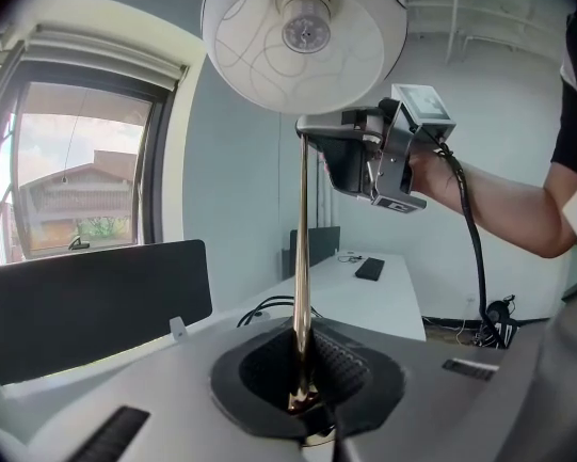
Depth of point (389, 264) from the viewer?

986 mm.

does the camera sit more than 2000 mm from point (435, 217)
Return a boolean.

False

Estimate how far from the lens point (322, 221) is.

1289 mm.

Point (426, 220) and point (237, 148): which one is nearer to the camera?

Point (237, 148).

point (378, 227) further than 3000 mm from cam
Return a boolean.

False

